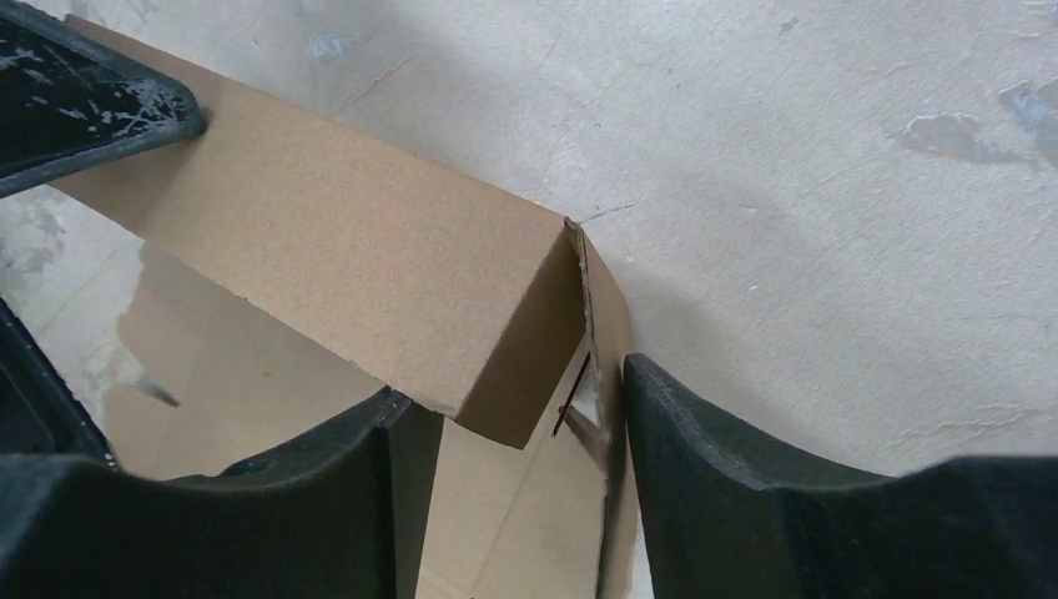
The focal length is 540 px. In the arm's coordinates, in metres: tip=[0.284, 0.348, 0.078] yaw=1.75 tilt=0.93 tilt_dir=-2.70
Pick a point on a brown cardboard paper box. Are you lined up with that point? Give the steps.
Brown cardboard paper box: pixel (354, 273)
Going straight down, the gripper lands at: (533, 363)
Offset right in the image ~ -0.027 m
Offset up in the image ~ 0.023 m
Image right, in the arm's axes = (cos(yaw), sin(yaw)) = (cos(1.75), sin(1.75)) = (-0.178, 0.984)
Image up, in the arm's axes = (-sin(yaw), cos(yaw)) = (-0.984, -0.178)
Move = offset right * image right + offset up * image up = -0.027 * (-0.178, 0.984) + 0.023 * (-0.984, -0.178) = (-0.018, -0.031) m
Goal = tip + move = (0.284, 0.348) + (-0.018, -0.031) = (0.266, 0.317) m
Distance to move = sqrt((-0.018)**2 + (-0.031)**2) = 0.036 m
Lined up (within 0.02 m)? 0.036 >= 0.02, so no
